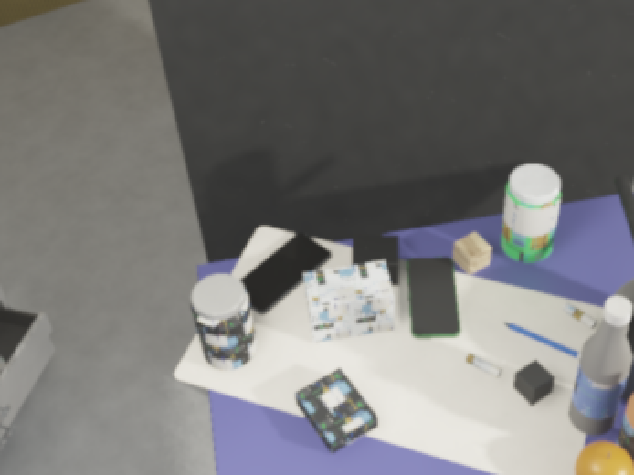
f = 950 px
The spot at (201, 302) lies at roughly 4.1 feet from the camera.
The range from the camera to the box seen at (379, 253) is 4.6 feet.
The photo places the spot at (183, 327) at a depth of 8.4 feet.
Between the spot at (589, 0) and the jar seen at (530, 212), the one that comes first in depth is the jar seen at (530, 212).
From where the picture was taken, the phone seen at (433, 298) is about 4.6 feet away.
The scene depth at the spot at (602, 360) is 3.7 feet.
Along the camera's viewing axis, the spot at (602, 384) is 3.8 feet out.
The spot at (338, 428) appears at a camera distance of 4.0 feet.
